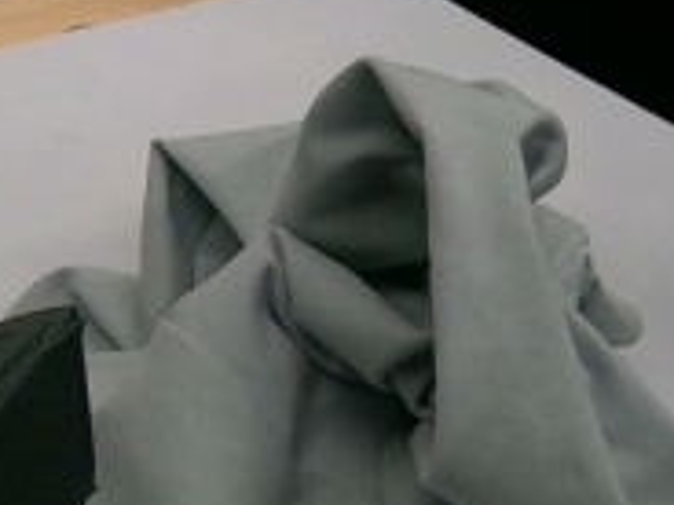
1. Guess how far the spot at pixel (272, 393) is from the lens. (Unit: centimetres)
Its depth is about 24.9 cm.
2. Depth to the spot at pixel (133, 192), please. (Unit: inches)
14.8 in from the camera.
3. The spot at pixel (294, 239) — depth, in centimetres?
Estimated at 25.1 cm.
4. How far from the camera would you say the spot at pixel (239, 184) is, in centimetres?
Looks like 27.2 cm.
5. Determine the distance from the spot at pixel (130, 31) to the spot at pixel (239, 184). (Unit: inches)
About 10.2 in apart.
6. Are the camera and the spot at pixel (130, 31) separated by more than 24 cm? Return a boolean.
True
